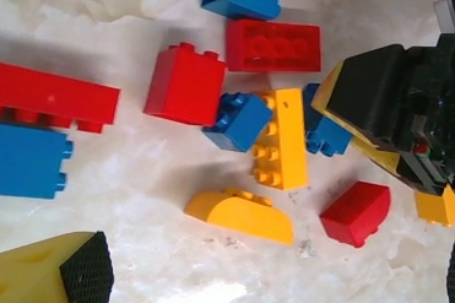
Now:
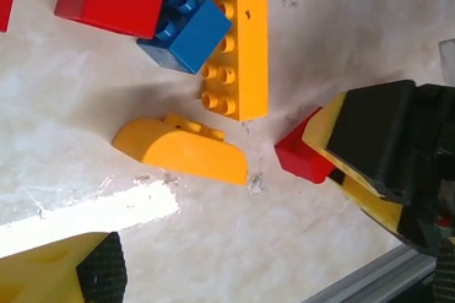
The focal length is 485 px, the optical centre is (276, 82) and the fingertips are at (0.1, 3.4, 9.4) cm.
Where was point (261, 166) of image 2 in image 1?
[309, 233]
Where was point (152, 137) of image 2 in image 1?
[214, 202]
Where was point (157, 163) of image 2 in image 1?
[218, 223]
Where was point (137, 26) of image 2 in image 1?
[201, 117]
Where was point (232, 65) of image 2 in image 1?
[275, 145]
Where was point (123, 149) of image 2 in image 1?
[192, 214]
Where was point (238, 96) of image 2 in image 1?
[281, 169]
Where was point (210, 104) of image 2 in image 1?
[260, 179]
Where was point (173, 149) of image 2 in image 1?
[230, 211]
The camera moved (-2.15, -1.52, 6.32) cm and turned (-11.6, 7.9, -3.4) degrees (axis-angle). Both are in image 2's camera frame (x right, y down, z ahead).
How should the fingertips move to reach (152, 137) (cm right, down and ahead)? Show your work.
Same point in image 1: (214, 202)
Lens distortion: small
Without the rotation = (214, 202) rotated by (11.6, -7.9, 3.4) degrees = (143, 97)
Shift in y = 97 - 137 = -40 px
Pixels from centre = 97 - 82 = 15 px
Depth = (focal length * move down - pixels from centre * move ahead) / shift = (485 * (-1.52) - 15 * 6.32) / (-40) = (-737.2 - 94.8) / (-40) = -832 / (-40) = 20.8 cm
Right of the camera = (x - centre x) * depth / focal length = (152 - 276) * 20.8 / 485 = -5.3 cm
Down from the camera = (y - centre y) * depth / focal length = (137 - 82) * 20.8 / 485 = 2.4 cm
From the fingertips = (right, down, depth) - fingertips = (-5.3, 2.4, 20.8) - (0.1, 3.4, 9.4) = (-5.4, -1.0, 11.4) cm
Would the fingertips close on that exact spot? no
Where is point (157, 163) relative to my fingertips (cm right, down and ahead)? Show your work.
Same point in image 1: (218, 223)
Lens distortion: small
Without the rotation = (218, 223) rotated by (11.6, -7.9, 3.4) degrees = (146, 118)
Shift in y = 118 - 163 = -45 px
Pixels from centre = 118 - 82 = 36 px
Depth = (focal length * move down - pixels from centre * move ahead) / shift = (485 * (-1.52) - 36 * 6.32) / (-45) = (-737.2 - 227.52) / (-45) = -964.72 / (-45) = 21.4 cm
Right of the camera = (x - centre x) * depth / focal length = (157 - 276) * 21.4 / 485 = -5.3 cm
Down from the camera = (y - centre y) * depth / focal length = (163 - 82) * 21.4 / 485 = 3.6 cm
From the fingertips = (right, down, depth) - fingertips = (-5.3, 3.6, 21.4) - (0.1, 3.4, 9.4) = (-5.4, 0.2, 12.0) cm
Would the fingertips close on that exact spot? no
